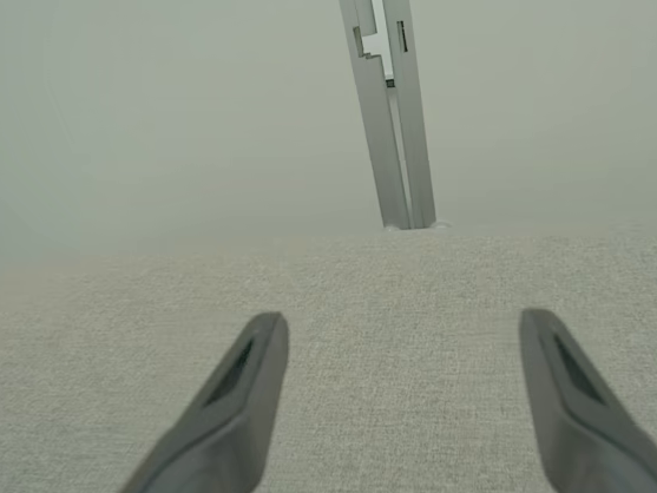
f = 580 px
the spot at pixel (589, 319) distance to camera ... 0.313 m.
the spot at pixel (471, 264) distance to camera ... 0.402 m.
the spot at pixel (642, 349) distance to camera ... 0.280 m.
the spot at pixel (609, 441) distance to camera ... 0.075 m.
